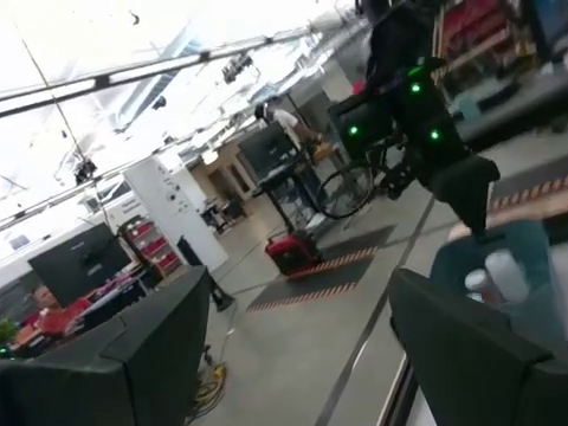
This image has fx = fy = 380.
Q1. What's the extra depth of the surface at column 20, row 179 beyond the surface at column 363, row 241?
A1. The surface at column 20, row 179 is 0.80 meters farther back.

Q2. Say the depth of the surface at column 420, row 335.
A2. The camera is 0.09 meters from the surface at column 420, row 335.

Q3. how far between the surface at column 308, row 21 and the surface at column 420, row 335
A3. 5.50 meters

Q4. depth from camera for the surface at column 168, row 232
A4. Roughly 5.28 meters.

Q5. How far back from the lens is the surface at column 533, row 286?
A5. Roughly 0.52 meters.

